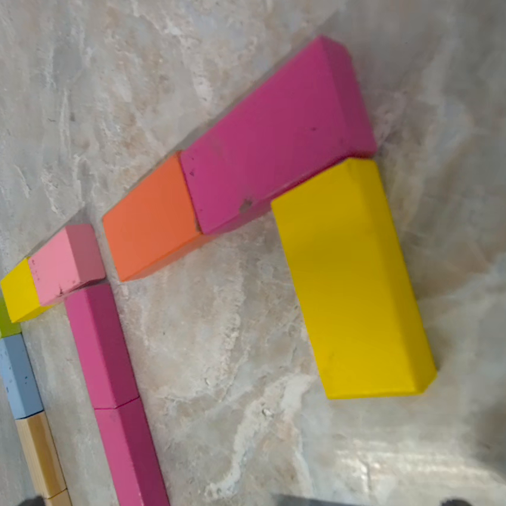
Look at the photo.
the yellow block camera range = 107mm
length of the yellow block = 59mm
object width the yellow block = 31mm
